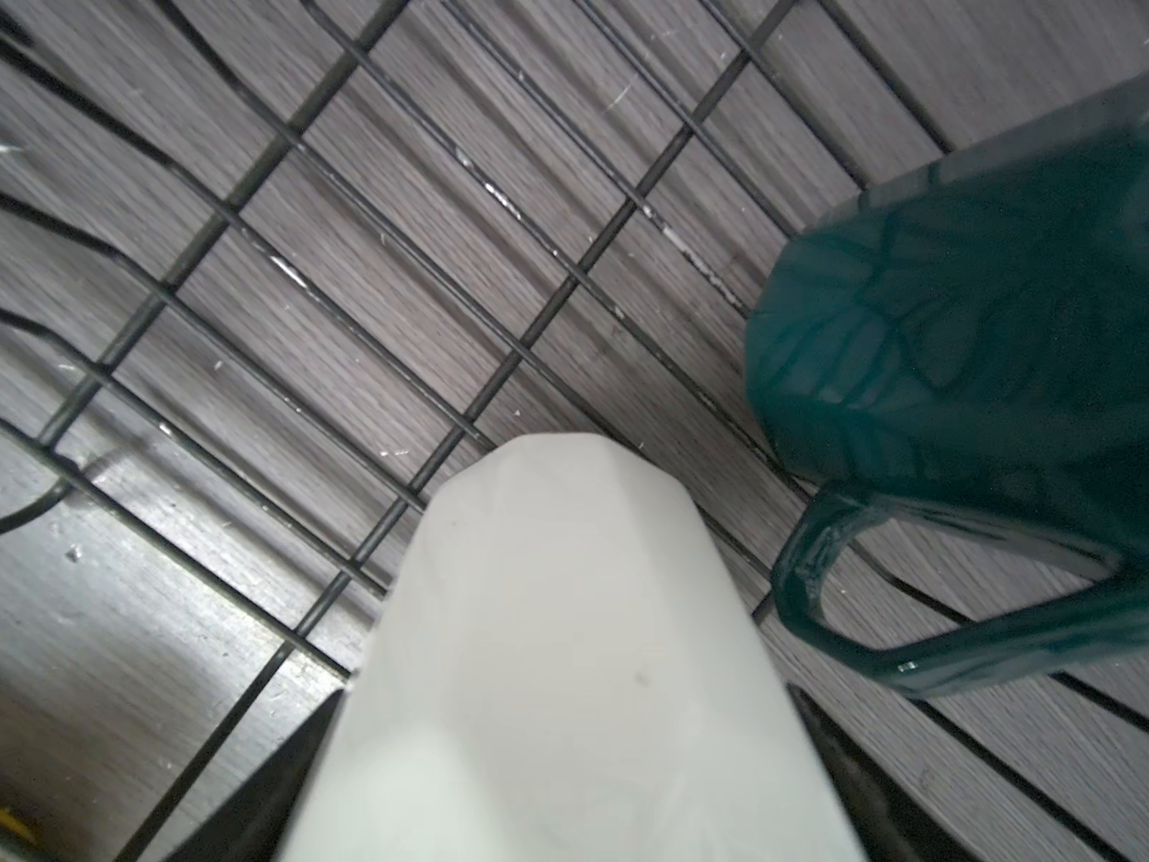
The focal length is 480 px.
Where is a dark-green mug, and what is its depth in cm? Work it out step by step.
Position in the image: (1015, 345)
Edges: (1006, 134), (1075, 663)
Size in pixels = sqrt((1075 - 1006)^2 + (663 - 134)^2) = 533 px
Real size: about 8.7 cm
Distance = focal length * real size / size in pixels = 480 * 8.7 / 533 = 7.8 cm
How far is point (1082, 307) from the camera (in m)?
0.064
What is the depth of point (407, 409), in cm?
15.5
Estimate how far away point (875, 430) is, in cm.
9.8
